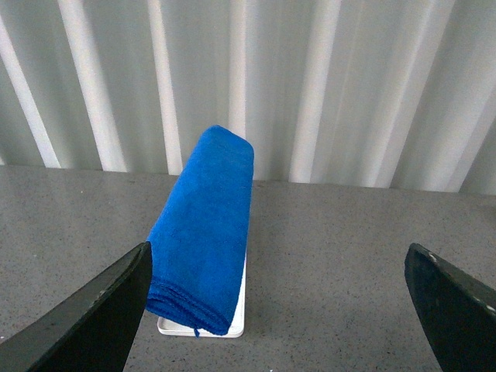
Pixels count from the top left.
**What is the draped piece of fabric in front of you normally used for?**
If it's a towel, as it appears to be, it's normally used for drying or wiping things.

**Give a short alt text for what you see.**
Blue cloth draped over a white object on a grey surface

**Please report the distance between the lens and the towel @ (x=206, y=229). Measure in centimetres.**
30.9 centimetres

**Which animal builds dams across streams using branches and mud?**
Beavers build dams across streams with branches and mud.

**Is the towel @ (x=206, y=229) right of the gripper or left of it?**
left

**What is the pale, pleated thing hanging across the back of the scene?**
It looks like a white curtain.

